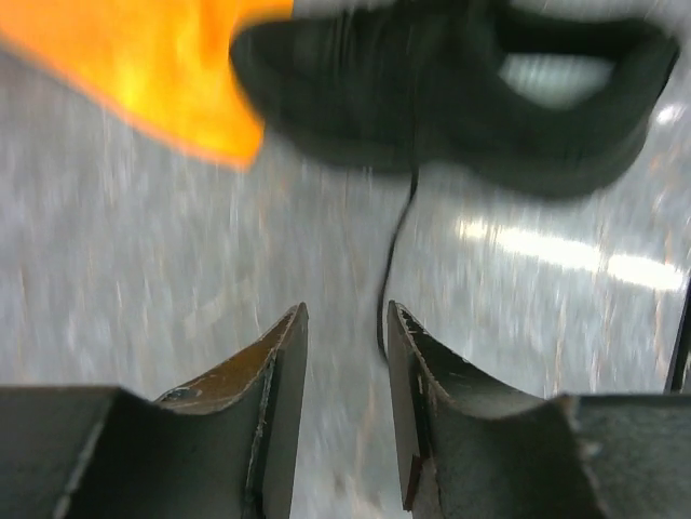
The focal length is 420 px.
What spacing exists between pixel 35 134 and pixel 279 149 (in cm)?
22.3

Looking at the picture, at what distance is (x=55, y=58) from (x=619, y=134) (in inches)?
16.85

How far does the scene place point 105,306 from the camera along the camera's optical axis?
0.333 m

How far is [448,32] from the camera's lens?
8.60 inches

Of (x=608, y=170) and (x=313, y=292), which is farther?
(x=313, y=292)

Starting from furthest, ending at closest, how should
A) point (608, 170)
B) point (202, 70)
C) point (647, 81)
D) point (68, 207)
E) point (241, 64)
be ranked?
point (68, 207), point (202, 70), point (241, 64), point (608, 170), point (647, 81)

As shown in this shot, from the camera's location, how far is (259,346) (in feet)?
0.340

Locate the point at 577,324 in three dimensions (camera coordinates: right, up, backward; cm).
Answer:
(15.5, -4.4, -28.8)

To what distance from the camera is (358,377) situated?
301mm

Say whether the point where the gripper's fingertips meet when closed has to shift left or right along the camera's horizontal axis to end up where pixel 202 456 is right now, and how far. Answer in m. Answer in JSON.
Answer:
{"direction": "left", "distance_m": 0.017}

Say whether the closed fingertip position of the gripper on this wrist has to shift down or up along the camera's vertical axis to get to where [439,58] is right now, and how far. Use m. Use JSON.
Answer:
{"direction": "up", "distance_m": 0.125}

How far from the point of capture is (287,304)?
315 millimetres

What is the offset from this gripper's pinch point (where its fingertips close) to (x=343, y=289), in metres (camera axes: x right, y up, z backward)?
(-0.004, -0.002, -0.163)

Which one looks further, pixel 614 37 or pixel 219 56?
pixel 219 56

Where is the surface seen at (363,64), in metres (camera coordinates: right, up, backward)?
(0.007, 0.115, -0.246)

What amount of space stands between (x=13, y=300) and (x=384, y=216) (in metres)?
0.311

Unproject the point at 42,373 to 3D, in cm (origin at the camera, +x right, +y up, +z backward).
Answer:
(-24.5, -8.9, -33.1)

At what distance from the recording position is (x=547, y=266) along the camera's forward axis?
0.972 feet

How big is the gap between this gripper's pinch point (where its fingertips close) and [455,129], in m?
0.145

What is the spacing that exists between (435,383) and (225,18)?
1.157 ft

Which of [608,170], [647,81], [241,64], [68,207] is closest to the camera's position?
[647,81]

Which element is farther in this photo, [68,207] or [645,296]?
[68,207]

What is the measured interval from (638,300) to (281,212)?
0.261m

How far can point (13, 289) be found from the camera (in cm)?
34.6

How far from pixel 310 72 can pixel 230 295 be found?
0.554 ft

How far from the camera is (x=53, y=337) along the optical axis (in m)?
0.335

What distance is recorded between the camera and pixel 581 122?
0.707 feet
